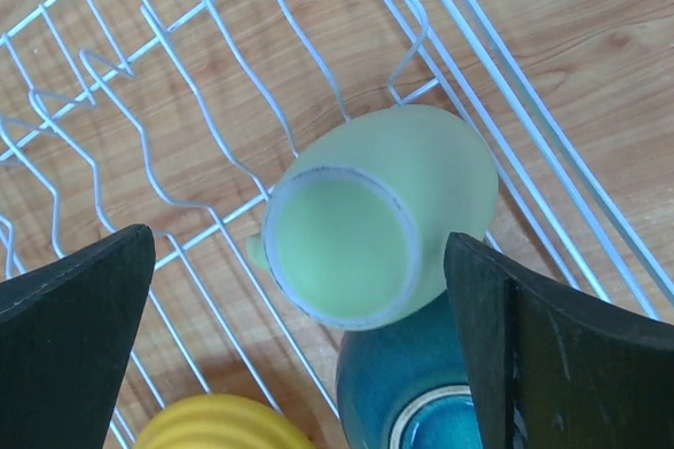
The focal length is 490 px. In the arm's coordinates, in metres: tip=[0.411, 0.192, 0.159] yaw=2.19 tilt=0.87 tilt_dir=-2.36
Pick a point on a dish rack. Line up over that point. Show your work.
Dish rack: at (109, 96)
Spot straight below the gripper: (306, 233)
Error right in the image ≈ -0.159 m
Error up in the image ≈ 0.069 m
Image right, in the arm's axes = (cos(yaw), sin(yaw)) = (cos(2.19), sin(2.19)) = (-0.580, 0.814)
Image up, in the arm's axes = (-sin(yaw), cos(yaw)) = (-0.814, -0.580)
Move = error right × image right + error up × image up = -0.159 × (-0.580, 0.814) + 0.069 × (-0.814, -0.580) = (0.036, -0.169) m
Goal = tip + move = (0.411, 0.192) + (0.036, -0.169) = (0.447, 0.023) m
Distance to move = √(0.036² + (-0.169)²) = 0.173 m
Lined up before moving (within 0.02 m)? 0.173 ≥ 0.02, so no
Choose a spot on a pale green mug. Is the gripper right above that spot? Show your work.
Pale green mug: at (386, 187)
Spot straight below the gripper: (306, 233)
Error right in the image ≈ 0.027 m
Error up in the image ≈ 0.015 m
Image right, in the arm's axes = (cos(yaw), sin(yaw)) = (cos(2.19), sin(2.19)) = (-0.580, 0.814)
Image up, in the arm's axes = (-sin(yaw), cos(yaw)) = (-0.814, -0.580)
Move = error right × image right + error up × image up = 0.027 × (-0.580, 0.814) + 0.015 × (-0.814, -0.580) = (-0.028, 0.013) m
Goal = tip + move = (0.411, 0.192) + (-0.028, 0.013) = (0.383, 0.205) m
Distance to move = √((-0.028)² + 0.013²) = 0.031 m
Lined up (within 0.02 m)? 0.031 ≥ 0.02, so no
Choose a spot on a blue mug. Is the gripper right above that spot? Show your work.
Blue mug: at (407, 411)
Spot straight below the gripper: (306, 233)
Error right in the image ≈ 0.032 m
Error up in the image ≈ -0.076 m
Image right, in the arm's axes = (cos(yaw), sin(yaw)) = (cos(2.19), sin(2.19)) = (-0.580, 0.814)
Image up, in the arm's axes = (-sin(yaw), cos(yaw)) = (-0.814, -0.580)
Move = error right × image right + error up × image up = 0.032 × (-0.580, 0.814) + (-0.076) × (-0.814, -0.580) = (0.043, 0.070) m
Goal = tip + move = (0.411, 0.192) + (0.043, 0.070) = (0.454, 0.262) m
Distance to move = √(0.043² + 0.070²) = 0.082 m
Lined up (within 0.02 m)? 0.082 ≥ 0.02, so no
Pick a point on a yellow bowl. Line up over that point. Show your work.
Yellow bowl: at (214, 425)
Spot straight below the gripper: (306, 233)
Error right in the image ≈ -0.071 m
Error up in the image ≈ -0.115 m
Image right, in the arm's axes = (cos(yaw), sin(yaw)) = (cos(2.19), sin(2.19)) = (-0.580, 0.814)
Image up, in the arm's axes = (-sin(yaw), cos(yaw)) = (-0.814, -0.580)
Move = error right × image right + error up × image up = -0.071 × (-0.580, 0.814) + (-0.115) × (-0.814, -0.580) = (0.135, 0.009) m
Goal = tip + move = (0.411, 0.192) + (0.135, 0.009) = (0.546, 0.201) m
Distance to move = √(0.135² + 0.009²) = 0.135 m
Lined up before moving (within 0.02 m)? 0.135 ≥ 0.02, so no
